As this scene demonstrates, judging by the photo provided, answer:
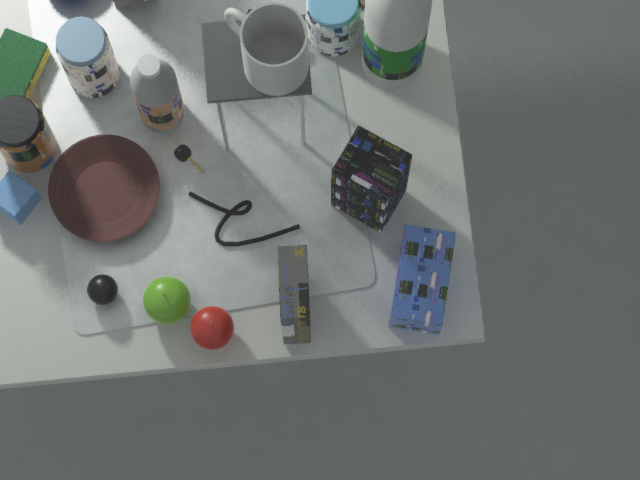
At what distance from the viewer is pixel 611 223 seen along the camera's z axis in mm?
3308

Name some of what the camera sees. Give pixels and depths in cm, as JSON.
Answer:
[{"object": "box", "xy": [370, 178], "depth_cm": 218.3}, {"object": "plate", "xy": [104, 188], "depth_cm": 236.1}]

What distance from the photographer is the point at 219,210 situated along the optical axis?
2352 mm

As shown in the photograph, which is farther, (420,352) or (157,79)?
(420,352)

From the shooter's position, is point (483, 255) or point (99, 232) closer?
point (99, 232)

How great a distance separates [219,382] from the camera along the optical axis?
3.234 m

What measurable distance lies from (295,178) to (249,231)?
101 mm

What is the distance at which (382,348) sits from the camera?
231.2 centimetres

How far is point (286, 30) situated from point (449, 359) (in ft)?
4.127

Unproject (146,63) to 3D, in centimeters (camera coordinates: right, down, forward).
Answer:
(-22.9, -23.3, 219.7)

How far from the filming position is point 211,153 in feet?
7.798

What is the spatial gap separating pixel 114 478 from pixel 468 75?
1070 mm

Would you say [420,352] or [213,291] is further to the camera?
[420,352]

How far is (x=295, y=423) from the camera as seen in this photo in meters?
3.214

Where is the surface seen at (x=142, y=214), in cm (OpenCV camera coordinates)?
(-24.9, -3.6, 233.9)

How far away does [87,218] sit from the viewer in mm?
2349

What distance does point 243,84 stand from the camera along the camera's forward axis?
214.0cm

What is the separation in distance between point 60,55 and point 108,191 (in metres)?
0.212
